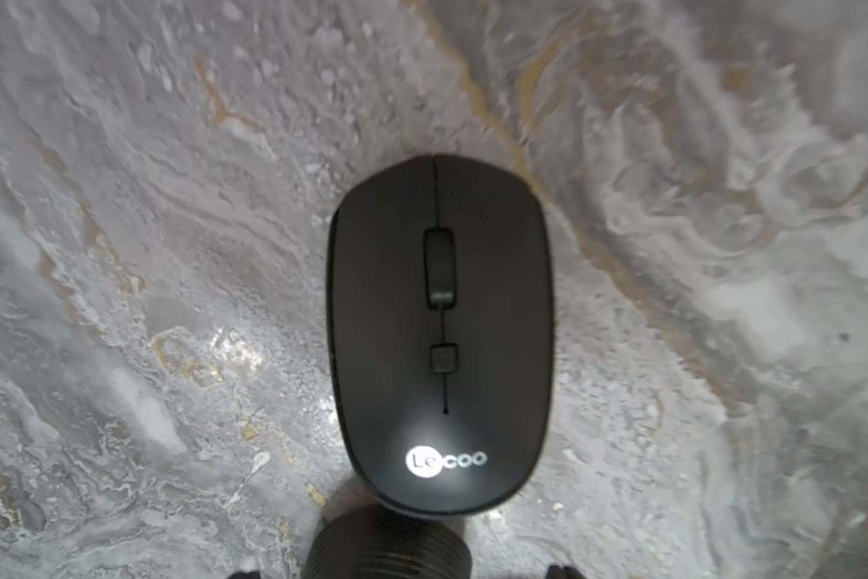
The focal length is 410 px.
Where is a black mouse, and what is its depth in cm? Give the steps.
Pixel: (439, 268)
Edge pixels: (329, 338), (553, 332)
Apparent size = √((553 - 329)² + (338 - 332)²) = 224 px
Physical size ≈ 5.5 cm
Distance from the camera = focal length × physical size / apparent size = 410 × 5.5 / 224 = 10.1 cm
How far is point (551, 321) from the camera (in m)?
0.101
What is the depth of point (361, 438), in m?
0.107
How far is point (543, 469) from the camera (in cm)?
14.4
